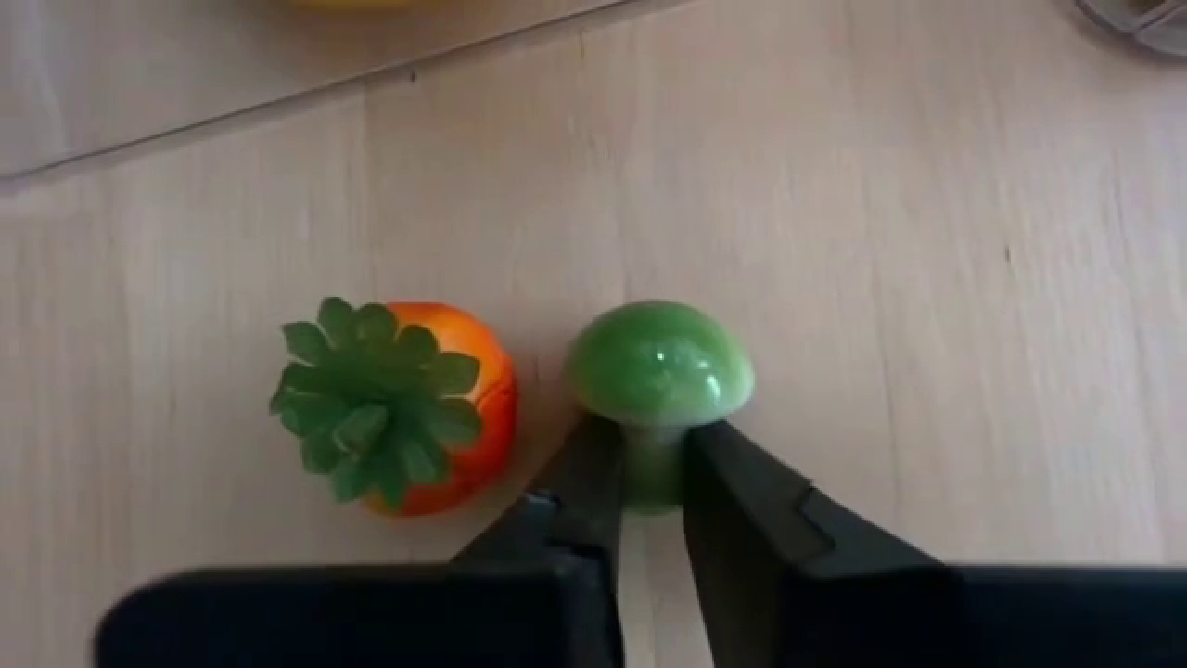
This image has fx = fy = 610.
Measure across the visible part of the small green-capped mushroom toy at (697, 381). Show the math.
Actual size: about 2.4 cm
Edges: (616, 421), (748, 358)
Apparent size = sqrt((748 - 616)^2 + (421 - 358)^2) = 146 px
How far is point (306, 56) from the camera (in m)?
0.114
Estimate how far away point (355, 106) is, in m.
0.114
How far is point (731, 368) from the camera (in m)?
0.093
